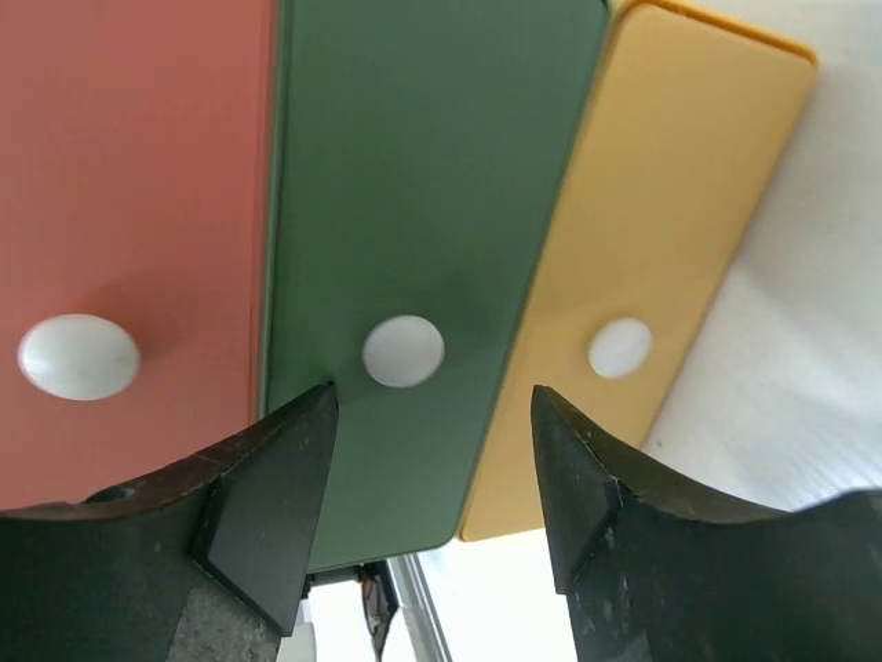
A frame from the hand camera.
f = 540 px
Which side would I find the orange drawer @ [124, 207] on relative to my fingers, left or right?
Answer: left
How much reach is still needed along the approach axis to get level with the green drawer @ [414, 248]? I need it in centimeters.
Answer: 2.0cm
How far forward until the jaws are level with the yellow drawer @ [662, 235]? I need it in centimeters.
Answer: 4.3cm
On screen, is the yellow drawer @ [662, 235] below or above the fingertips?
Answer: above
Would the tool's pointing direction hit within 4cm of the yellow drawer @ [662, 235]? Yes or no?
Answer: no
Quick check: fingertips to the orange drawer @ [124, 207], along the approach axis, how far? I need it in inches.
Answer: 0.2in
